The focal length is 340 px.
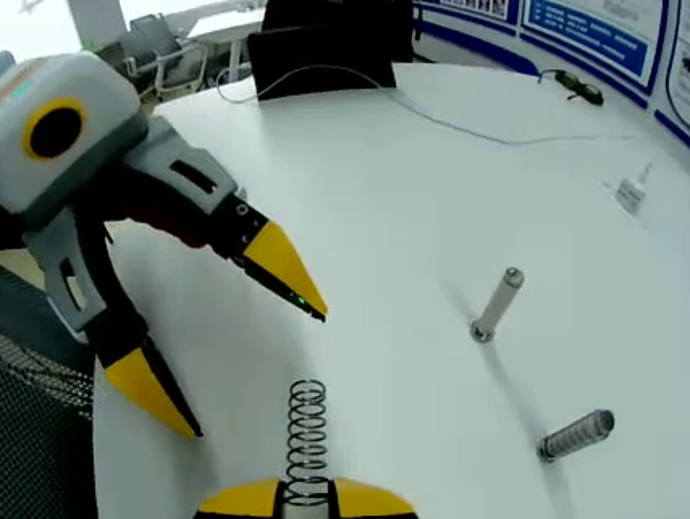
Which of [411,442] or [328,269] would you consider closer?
[411,442]

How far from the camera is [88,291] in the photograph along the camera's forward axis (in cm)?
11.5

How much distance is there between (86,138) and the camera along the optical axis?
4.05 inches

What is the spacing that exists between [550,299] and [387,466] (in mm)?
174

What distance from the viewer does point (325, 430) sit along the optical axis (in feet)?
0.536

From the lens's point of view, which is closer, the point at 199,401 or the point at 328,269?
the point at 199,401

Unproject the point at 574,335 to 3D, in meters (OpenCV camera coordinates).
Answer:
(0.170, 0.046, 0.205)

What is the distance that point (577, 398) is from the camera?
0.566 feet

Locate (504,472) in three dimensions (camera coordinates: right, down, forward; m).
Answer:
(0.092, 0.110, 0.145)

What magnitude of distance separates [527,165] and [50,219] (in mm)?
442

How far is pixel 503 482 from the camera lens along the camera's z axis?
5.55 inches

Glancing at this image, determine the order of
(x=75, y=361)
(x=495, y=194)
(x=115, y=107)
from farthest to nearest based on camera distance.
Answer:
(x=495, y=194) > (x=75, y=361) > (x=115, y=107)

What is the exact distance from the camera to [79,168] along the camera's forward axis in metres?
0.112

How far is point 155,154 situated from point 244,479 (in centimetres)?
16.9

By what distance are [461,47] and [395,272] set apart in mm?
3467

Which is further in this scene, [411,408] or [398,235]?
[398,235]

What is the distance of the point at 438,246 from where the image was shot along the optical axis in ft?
0.849

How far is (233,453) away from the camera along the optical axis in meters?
0.152

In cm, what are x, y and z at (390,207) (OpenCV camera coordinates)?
(3.9, -4.5, 29.0)

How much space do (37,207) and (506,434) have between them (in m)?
0.264

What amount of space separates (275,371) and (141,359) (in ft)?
0.286

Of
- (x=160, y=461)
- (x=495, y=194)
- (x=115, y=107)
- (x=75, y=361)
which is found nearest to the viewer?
(x=115, y=107)

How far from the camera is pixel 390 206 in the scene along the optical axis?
291mm
